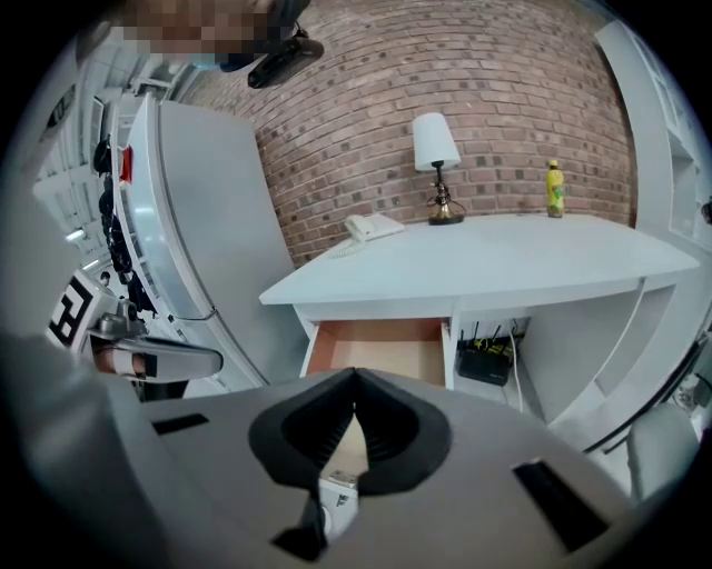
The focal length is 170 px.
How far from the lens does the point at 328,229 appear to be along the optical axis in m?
0.84

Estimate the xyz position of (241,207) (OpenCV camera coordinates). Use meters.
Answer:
(-0.496, -0.348, 0.611)

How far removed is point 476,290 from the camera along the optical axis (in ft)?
0.57

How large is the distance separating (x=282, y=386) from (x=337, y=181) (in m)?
0.84

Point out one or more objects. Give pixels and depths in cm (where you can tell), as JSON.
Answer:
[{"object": "drawer", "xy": [378, 348], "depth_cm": 42.0}, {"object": "phone", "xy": [373, 228], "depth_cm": 53.3}, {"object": "grey cabinet", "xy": [213, 223], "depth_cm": 49.2}, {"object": "lamp", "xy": [434, 157], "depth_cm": 42.8}, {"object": "yellow bottle", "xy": [553, 188]}]

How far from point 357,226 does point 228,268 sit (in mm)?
510

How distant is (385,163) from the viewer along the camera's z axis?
2.060 ft

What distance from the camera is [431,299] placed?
25.2 centimetres

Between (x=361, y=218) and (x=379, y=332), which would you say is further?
(x=361, y=218)

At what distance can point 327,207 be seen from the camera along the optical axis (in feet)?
2.58

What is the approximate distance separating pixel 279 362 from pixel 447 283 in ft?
2.72

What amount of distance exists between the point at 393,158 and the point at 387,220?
0.971 ft

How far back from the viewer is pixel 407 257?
0.32m

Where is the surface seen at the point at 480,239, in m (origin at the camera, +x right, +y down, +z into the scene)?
(0.285, -0.111, 0.334)

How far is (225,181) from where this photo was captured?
0.52m

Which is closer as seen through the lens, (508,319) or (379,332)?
(379,332)

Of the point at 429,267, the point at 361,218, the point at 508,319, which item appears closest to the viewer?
the point at 429,267

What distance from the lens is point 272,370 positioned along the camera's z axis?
699 millimetres
